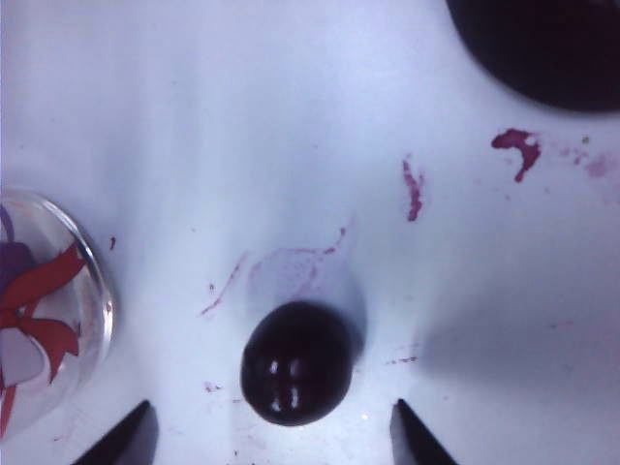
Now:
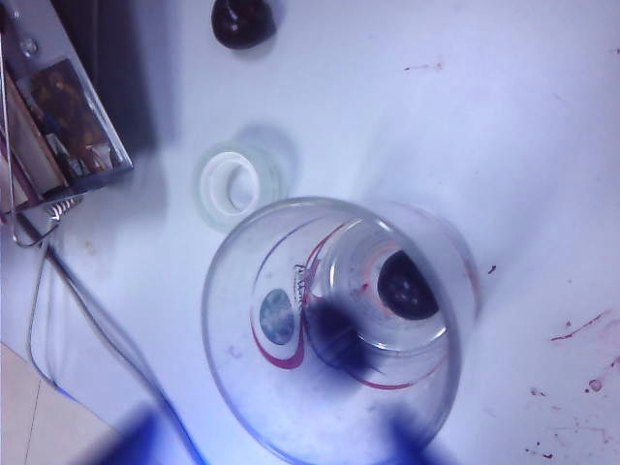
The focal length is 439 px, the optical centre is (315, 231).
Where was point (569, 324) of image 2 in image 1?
[212, 286]
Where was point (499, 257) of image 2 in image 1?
[116, 224]
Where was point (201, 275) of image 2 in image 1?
out of view
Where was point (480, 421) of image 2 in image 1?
[171, 443]
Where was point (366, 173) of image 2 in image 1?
out of view
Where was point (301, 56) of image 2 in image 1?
out of view
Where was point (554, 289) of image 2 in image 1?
[183, 246]
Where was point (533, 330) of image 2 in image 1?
[181, 308]
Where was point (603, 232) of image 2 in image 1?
[204, 153]
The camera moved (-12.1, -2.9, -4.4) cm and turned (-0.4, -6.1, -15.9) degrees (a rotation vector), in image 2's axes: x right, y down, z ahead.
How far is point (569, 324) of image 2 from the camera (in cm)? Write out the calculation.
Match in image 1: (212, 286)
Lens distortion: small
Corrected for the turn = (212, 286) rotated by (0.4, 6.1, 15.9) degrees = (249, 259)
Shift in x = 249 - 569 = -320 px
Pixels from centre = 249 - 315 = -66 px
Depth = (focal length * move right - pixels from centre * move ahead) / shift = (439 * (-12.1) - (-66) * (-4.4)) / (-320) = (-5311.9 - 290.4) / (-320) = -5602.3 / (-320) = 17.5 cm
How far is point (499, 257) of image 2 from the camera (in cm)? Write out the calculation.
Match in image 1: (116, 224)
Lens distortion: small
Corrected for the turn = (116, 224) rotated by (0.4, 6.1, 15.9) degrees = (179, 175)
Shift in x = 179 - 499 = -320 px
Pixels from centre = 179 - 315 = -136 px
Depth = (focal length * move right - pixels from centre * move ahead) / shift = (439 * (-12.1) - (-136) * (-4.4)) / (-320) = (-5311.9 - 598.4) / (-320) = -5910.3 / (-320) = 18.5 cm
